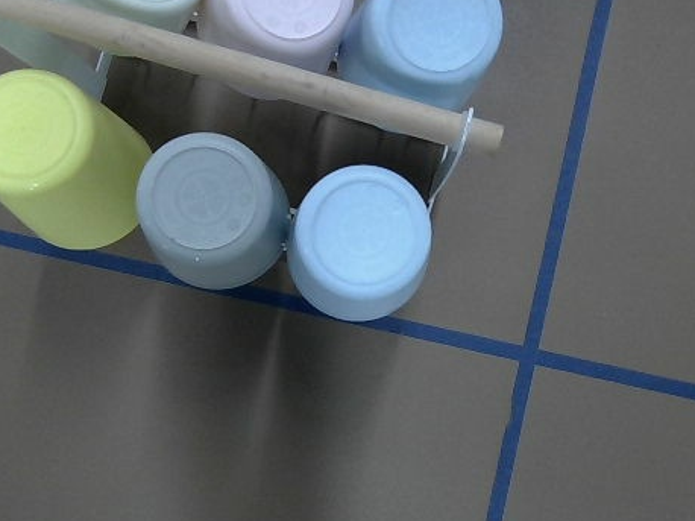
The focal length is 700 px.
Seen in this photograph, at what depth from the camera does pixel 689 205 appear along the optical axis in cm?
44.3

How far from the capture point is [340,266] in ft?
0.950

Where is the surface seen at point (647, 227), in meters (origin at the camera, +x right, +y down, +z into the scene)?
(0.190, -0.021, 0.444)

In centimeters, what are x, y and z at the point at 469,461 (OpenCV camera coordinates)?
(7.7, 12.6, 44.2)

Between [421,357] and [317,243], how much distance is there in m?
0.179

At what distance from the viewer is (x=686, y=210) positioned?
443mm

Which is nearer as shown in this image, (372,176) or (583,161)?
(372,176)

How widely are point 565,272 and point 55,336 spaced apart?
12.92 inches

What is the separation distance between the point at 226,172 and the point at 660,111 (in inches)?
11.74

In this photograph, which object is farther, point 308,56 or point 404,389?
point 404,389

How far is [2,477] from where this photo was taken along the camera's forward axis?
45.0 centimetres

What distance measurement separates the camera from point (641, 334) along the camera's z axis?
441 millimetres

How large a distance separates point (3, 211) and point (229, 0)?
0.251 metres

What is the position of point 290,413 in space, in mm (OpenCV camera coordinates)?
(-36, 97, 446)

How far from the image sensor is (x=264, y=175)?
301 millimetres

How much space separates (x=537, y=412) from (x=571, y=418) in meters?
0.021

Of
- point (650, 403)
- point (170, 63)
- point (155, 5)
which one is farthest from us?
point (650, 403)

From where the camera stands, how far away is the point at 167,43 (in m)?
0.279

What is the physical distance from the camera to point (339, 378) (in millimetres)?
446

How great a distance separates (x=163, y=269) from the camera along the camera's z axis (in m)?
0.452

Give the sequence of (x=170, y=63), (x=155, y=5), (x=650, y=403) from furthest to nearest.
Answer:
(x=650, y=403), (x=155, y=5), (x=170, y=63)

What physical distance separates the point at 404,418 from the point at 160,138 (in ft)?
0.779

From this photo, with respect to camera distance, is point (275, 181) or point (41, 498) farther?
point (41, 498)
